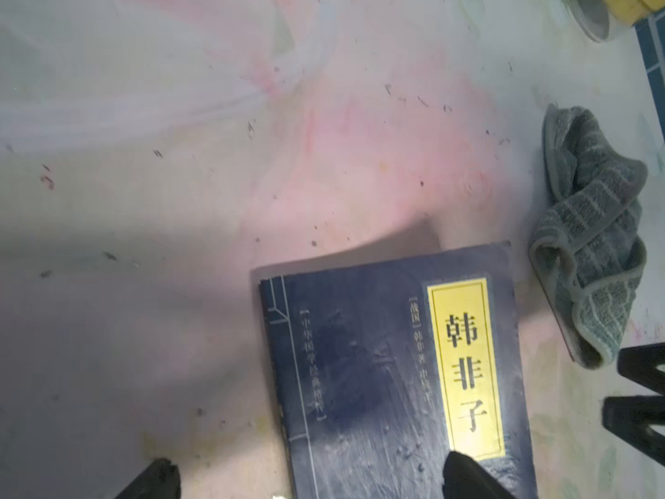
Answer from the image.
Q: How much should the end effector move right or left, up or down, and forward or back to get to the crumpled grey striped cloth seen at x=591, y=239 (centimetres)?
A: right: 22.3 / up: 0.8 / forward: 17.1
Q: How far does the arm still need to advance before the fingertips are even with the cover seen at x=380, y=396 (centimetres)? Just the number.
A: 4.4
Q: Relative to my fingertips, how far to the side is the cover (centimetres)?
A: right: 3.2
